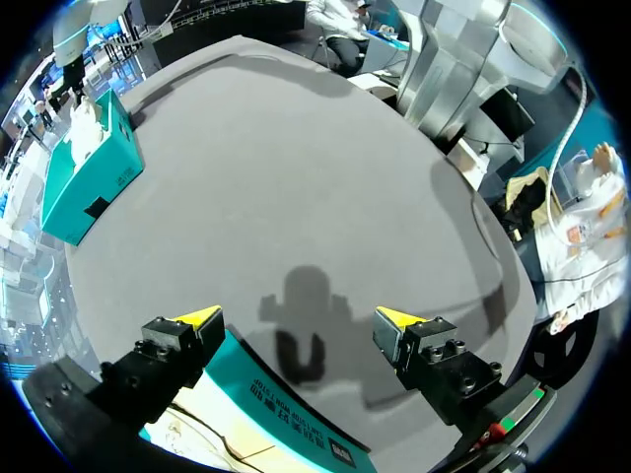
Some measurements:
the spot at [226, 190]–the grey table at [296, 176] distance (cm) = 13.1
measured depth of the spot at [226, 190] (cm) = 35.4
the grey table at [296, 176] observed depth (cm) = 37.2
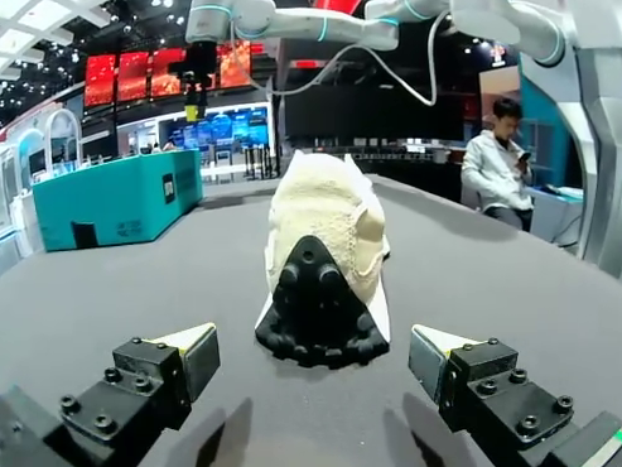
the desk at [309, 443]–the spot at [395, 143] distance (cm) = 275.5
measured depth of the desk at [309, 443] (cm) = 10.0
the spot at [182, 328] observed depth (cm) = 18.8
